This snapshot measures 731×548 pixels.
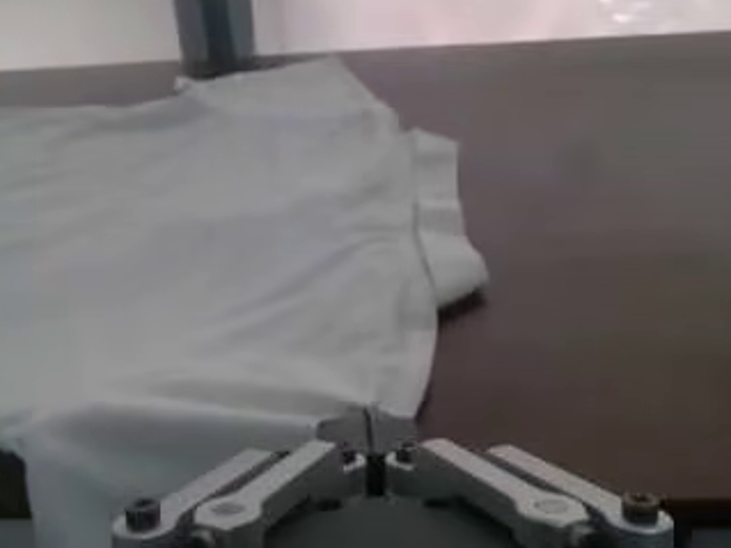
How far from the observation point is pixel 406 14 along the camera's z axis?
3.091 ft

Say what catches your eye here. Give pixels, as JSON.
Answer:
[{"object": "shirt", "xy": [53, 248]}]

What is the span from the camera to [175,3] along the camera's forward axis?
3.014 feet

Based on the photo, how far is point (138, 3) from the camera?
92.8 cm

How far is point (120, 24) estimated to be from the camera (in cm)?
94.4

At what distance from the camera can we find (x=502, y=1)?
36.81 inches
